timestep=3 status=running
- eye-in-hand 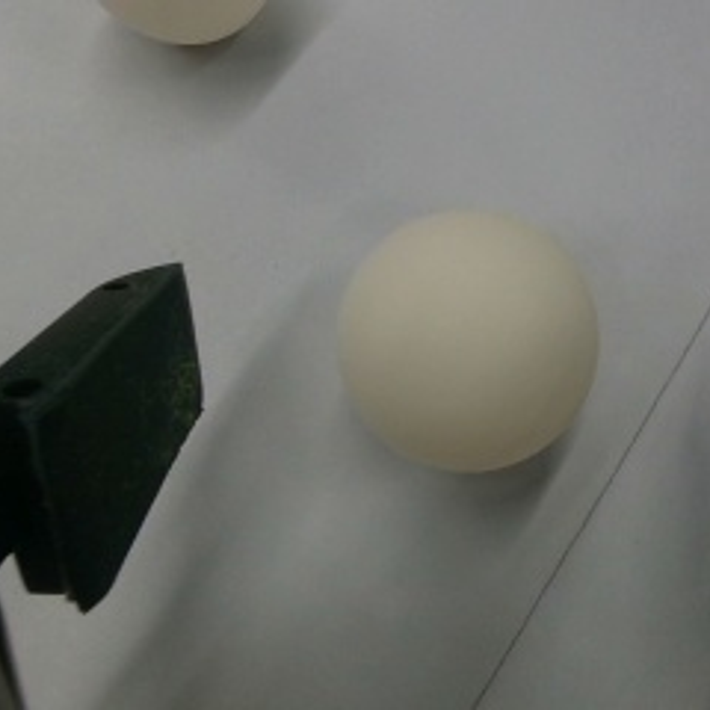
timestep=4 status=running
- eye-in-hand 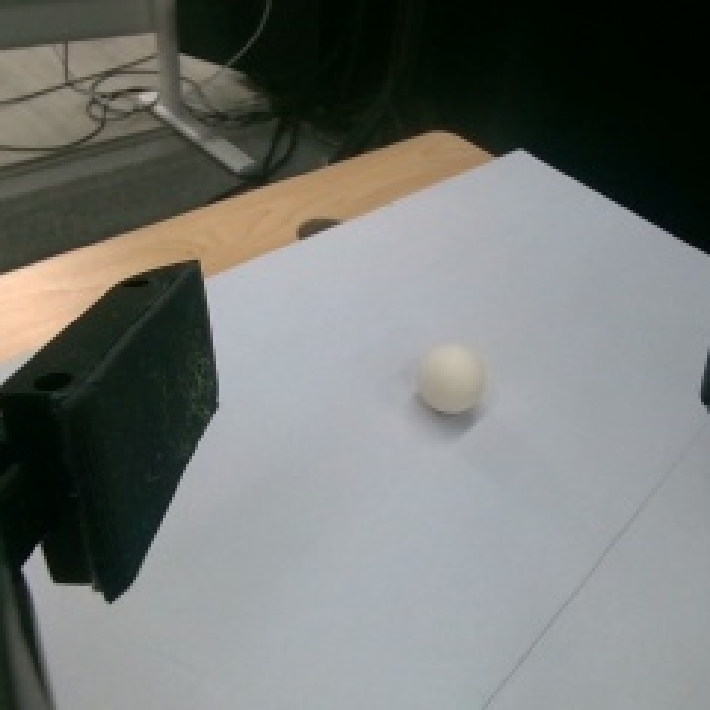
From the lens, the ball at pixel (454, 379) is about 36.0 centimeters away.
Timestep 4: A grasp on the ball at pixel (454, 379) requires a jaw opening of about 3.7 centimeters.
